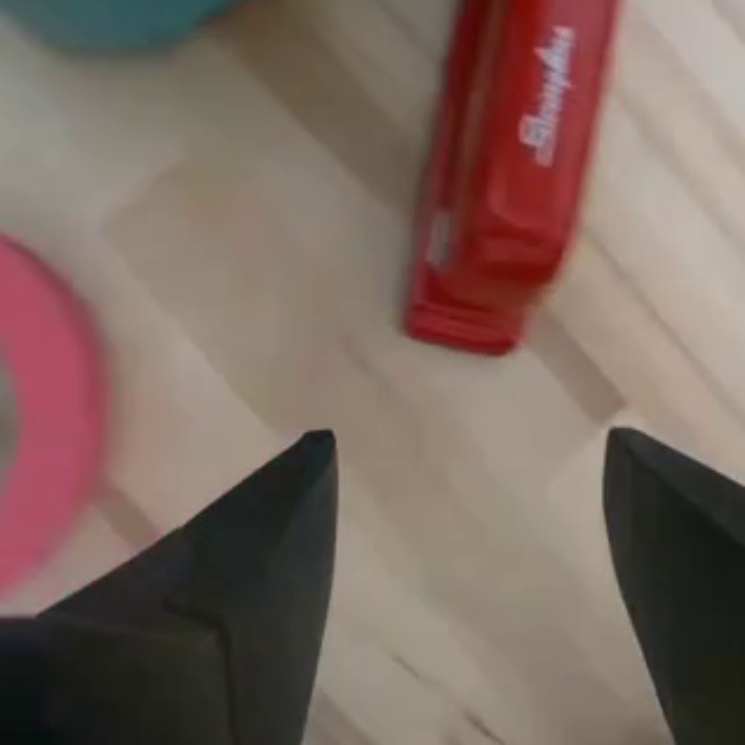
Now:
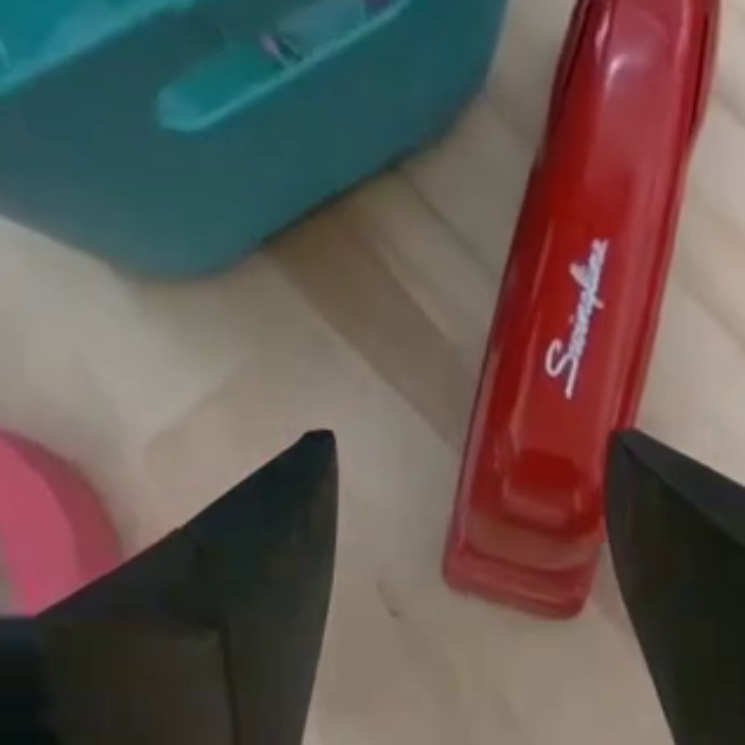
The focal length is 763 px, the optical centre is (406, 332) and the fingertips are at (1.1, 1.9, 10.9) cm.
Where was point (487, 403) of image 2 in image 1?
[468, 171]
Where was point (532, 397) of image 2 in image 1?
[512, 167]
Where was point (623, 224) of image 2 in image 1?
[581, 13]
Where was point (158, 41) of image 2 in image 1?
out of view
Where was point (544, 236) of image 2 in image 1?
[507, 21]
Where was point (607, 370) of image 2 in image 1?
[569, 143]
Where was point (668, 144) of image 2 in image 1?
out of view
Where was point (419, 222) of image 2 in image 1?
[359, 2]
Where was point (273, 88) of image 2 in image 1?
out of view
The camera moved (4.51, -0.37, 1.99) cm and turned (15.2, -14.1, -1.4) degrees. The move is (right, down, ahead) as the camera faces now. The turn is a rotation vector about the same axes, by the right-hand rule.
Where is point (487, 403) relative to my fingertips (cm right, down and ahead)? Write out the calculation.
Same point in image 1: (468, 171)
Lens distortion: small
Corrected for the turn = (468, 171) rotated by (-15.2, 14.1, 1.4) degrees = (664, 378)
Shift in x = 664 - 487 = 177 px
Pixels from centre = 664 - 406 = 258 px
Depth = (focal length * move right - pixels from centre * move ahead) / shift = (763 * 4.51 - 258 * 1.99) / 177 = (3441.13 - 513.42) / 177 = 2927.71 / 177 = 16.5 cm
Right of the camera = (x - centre x) * depth / focal length = (487 - 406) * 16.5 / 763 = 1.8 cm
Down from the camera = (y - centre y) * depth / focal length = (403 - 332) * 16.5 / 763 = 1.5 cm
Offset = (right, down, depth) - fingertips = (1.8, 1.5, 16.5) - (1.1, 1.9, 10.9) = (0.7, -0.4, 5.6) cm
Between the fingers? no
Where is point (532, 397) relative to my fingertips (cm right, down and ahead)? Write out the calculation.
Same point in image 1: (512, 167)
Lens distortion: small
Corrected for the turn = (512, 167) rotated by (-15.2, 14.1, 1.4) degrees = (713, 374)
Shift in x = 713 - 532 = 181 px
Pixels from centre = 713 - 406 = 307 px
Depth = (focal length * move right - pixels from centre * move ahead) / shift = (763 * 4.51 - 307 * 1.99) / 181 = (3441.13 - 610.93) / 181 = 2830.2 / 181 = 15.6 cm
Right of the camera = (x - centre x) * depth / focal length = (532 - 406) * 15.6 / 763 = 2.6 cm
Down from the camera = (y - centre y) * depth / focal length = (397 - 332) * 15.6 / 763 = 1.3 cm
Offset = (right, down, depth) - fingertips = (2.6, 1.3, 15.6) - (1.1, 1.9, 10.9) = (1.5, -0.6, 4.7) cm
Between the fingers? no
